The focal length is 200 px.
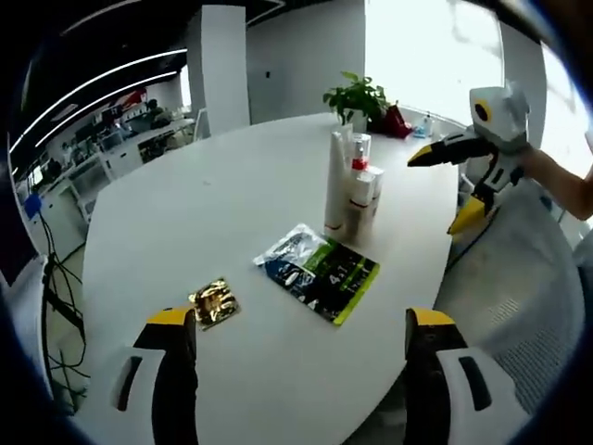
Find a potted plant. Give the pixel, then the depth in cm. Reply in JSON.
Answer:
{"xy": [356, 95], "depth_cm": 85.3}

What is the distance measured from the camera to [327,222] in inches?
12.30

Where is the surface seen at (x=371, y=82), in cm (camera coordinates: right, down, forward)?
(42.5, -83.9, 90.5)

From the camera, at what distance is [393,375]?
0.514ft

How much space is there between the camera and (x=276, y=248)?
31.9 cm

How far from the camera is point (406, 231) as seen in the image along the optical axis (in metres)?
0.348

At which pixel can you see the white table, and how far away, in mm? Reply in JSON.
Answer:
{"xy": [204, 213], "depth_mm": 398}

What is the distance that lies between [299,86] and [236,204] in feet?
9.589

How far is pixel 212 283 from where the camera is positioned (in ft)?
0.865

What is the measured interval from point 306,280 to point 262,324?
8.7 cm

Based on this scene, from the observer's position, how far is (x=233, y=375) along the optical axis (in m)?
0.164

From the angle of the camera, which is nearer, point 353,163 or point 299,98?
point 353,163

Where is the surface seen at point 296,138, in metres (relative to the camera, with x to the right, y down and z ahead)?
(-0.020, -0.381, 0.836)

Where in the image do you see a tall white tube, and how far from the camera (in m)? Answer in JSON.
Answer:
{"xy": [336, 181], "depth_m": 0.258}

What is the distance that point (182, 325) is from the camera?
76 mm

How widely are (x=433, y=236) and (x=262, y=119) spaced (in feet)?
11.975

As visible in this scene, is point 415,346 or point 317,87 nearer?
point 415,346

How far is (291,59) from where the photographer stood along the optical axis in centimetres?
227.0

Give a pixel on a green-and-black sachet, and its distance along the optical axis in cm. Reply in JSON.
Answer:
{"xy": [320, 273], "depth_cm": 27.6}

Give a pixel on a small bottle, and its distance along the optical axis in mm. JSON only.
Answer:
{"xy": [426, 126], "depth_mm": 1139}

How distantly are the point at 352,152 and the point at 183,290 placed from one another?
12.79 inches

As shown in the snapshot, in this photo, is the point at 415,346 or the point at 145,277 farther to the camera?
the point at 145,277

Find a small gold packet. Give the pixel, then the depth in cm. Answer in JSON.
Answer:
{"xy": [214, 301], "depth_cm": 23.9}
